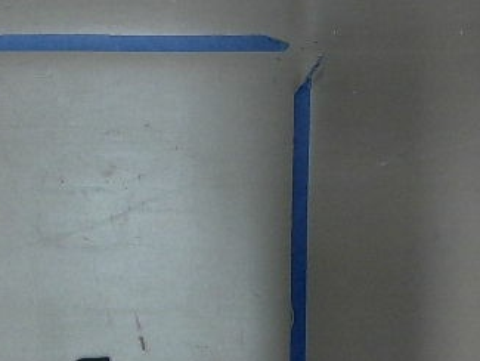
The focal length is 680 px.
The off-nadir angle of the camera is 11°.
